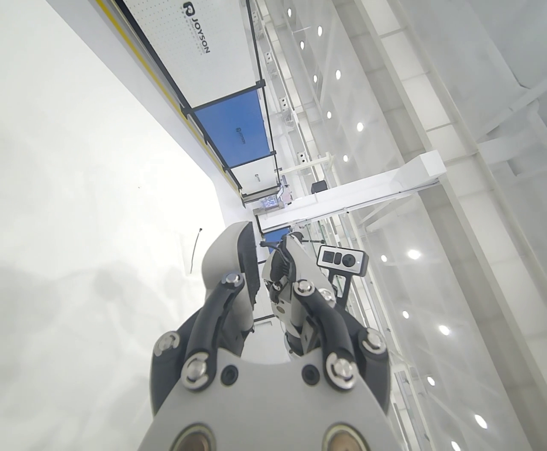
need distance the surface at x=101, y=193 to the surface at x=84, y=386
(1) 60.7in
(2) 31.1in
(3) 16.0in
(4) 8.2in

(4)

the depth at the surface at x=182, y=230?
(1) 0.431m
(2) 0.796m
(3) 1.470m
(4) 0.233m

(1)

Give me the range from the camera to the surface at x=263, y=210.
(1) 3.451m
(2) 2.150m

(1)

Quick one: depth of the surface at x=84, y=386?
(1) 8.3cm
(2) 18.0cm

(2)

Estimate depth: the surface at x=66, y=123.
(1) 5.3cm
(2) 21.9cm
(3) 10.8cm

(2)

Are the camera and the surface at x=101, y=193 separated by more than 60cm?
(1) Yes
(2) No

(2)

